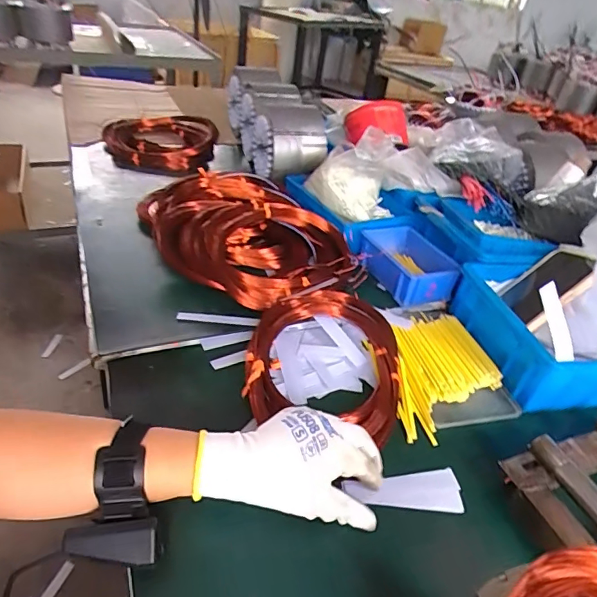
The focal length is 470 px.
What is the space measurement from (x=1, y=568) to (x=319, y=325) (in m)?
0.97

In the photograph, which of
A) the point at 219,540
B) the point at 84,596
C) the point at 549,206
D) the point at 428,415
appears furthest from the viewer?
the point at 84,596

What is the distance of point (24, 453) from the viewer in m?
0.34

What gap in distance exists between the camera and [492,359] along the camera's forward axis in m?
0.58

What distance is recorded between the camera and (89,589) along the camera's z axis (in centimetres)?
100.8

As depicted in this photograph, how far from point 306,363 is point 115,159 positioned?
73.1 cm

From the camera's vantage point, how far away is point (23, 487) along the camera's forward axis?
33.9cm

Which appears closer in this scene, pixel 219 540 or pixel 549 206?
pixel 219 540

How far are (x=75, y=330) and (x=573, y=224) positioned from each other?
1.56 m

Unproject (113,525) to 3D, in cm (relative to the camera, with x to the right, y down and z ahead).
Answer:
(-13.6, 16.7, 34.6)

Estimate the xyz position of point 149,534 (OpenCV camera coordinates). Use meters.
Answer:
(-0.109, 0.173, 0.343)

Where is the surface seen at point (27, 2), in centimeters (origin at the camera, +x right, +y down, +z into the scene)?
(-78.3, -85.8, 135.6)

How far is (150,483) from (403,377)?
11.65 inches

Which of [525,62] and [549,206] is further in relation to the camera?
[525,62]

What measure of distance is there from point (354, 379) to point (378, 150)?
44.8 cm

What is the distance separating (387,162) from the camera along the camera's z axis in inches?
31.59

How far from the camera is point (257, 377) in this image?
1.637 feet

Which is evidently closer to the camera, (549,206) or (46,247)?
(549,206)

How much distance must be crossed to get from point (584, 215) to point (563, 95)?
1335mm

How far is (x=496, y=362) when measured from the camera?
0.57 metres

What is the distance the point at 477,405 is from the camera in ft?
1.77

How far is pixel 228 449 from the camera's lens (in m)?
0.39

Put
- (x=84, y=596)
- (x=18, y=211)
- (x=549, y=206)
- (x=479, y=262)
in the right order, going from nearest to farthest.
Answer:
(x=479, y=262)
(x=549, y=206)
(x=84, y=596)
(x=18, y=211)
